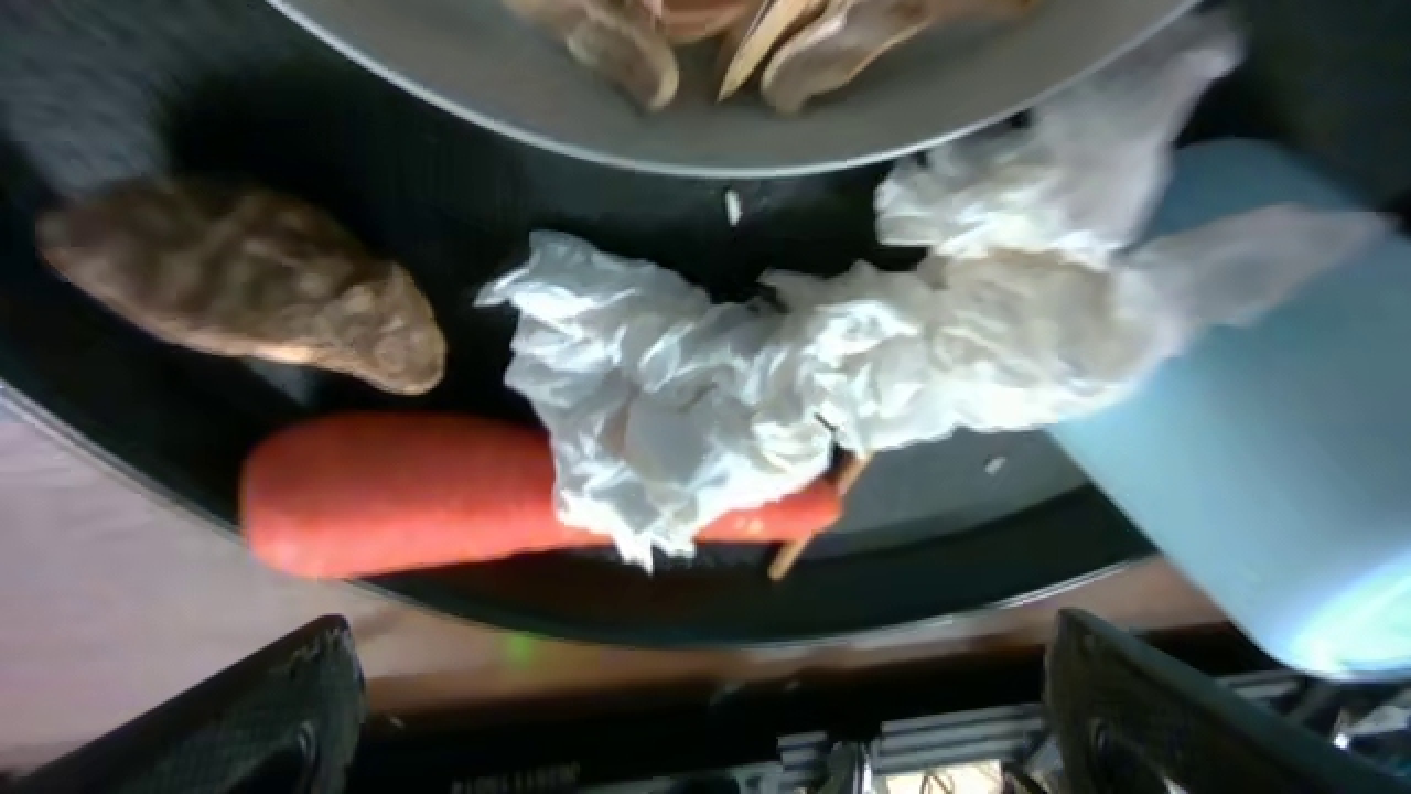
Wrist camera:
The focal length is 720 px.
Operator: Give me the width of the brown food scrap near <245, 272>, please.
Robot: Around 2.8 cm across.
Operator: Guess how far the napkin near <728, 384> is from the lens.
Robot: Around 14.6 cm.
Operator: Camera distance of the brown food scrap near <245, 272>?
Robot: The camera is 11.1 cm from the brown food scrap near <245, 272>.
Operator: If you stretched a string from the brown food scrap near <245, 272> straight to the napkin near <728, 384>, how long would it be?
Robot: Just about 8.6 cm.
